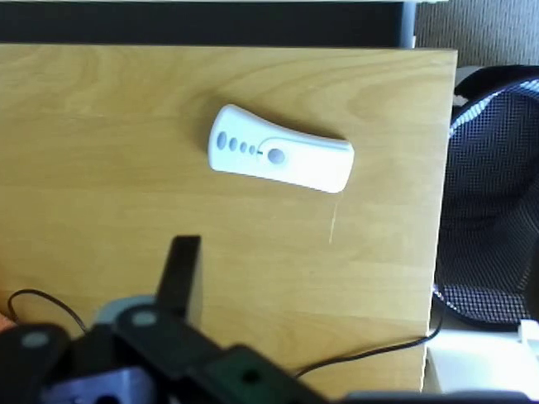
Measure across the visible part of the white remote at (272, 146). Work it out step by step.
Actual size ≈ 13.2 cm
Endpoints: (209, 135), (353, 162)
Size in the image = √((353 - 209)² + (162 - 135)²) = 147 px
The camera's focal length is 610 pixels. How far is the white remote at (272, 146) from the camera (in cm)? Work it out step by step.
Distance from the camera = focal length · actual size / size in the image = 610 · 13.2 / 147 = 54.8 cm
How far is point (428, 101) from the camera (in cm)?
54.6
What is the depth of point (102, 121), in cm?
59.4
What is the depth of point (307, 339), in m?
0.647
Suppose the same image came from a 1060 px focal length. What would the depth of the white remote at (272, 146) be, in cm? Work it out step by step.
Distance from the camera = focal length · actual size / size in the image = 1060 · 13.2 / 147 = 95.2 cm
